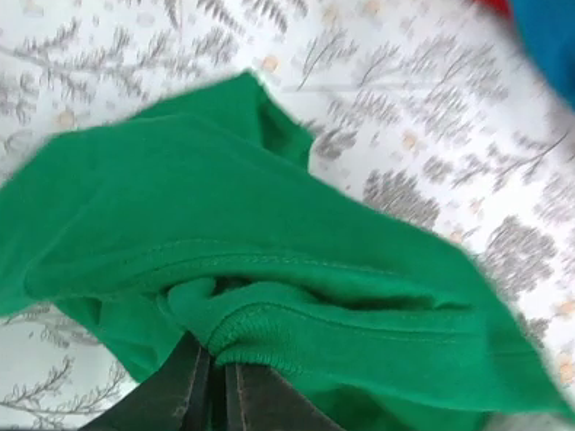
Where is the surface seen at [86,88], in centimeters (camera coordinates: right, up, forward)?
(-12.1, 7.7, 33.7)

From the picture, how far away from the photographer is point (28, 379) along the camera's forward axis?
0.296m

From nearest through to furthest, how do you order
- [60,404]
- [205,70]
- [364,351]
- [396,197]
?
[364,351] → [60,404] → [205,70] → [396,197]

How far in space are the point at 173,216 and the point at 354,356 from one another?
0.212ft

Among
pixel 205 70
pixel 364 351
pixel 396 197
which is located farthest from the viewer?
pixel 396 197

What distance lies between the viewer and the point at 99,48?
0.344 metres

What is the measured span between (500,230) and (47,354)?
0.310 metres

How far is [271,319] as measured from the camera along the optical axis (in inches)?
4.89

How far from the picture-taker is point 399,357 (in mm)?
143

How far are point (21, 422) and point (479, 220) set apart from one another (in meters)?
0.321

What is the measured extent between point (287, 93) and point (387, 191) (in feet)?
0.303

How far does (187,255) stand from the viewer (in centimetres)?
14.1

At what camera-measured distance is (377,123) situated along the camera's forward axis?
39.6 cm

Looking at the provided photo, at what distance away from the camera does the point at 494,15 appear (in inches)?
17.44

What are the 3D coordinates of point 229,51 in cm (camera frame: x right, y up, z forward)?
(-3.8, 10.5, 37.1)

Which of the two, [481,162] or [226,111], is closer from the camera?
[226,111]

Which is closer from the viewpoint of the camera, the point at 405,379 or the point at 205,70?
the point at 405,379

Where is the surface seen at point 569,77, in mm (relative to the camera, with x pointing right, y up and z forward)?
(202, 98, 437)

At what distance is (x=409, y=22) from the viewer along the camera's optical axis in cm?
41.9

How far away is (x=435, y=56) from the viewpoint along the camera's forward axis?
421 mm

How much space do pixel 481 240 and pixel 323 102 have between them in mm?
144

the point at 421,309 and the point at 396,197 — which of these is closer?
the point at 421,309

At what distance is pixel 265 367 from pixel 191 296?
0.100 ft
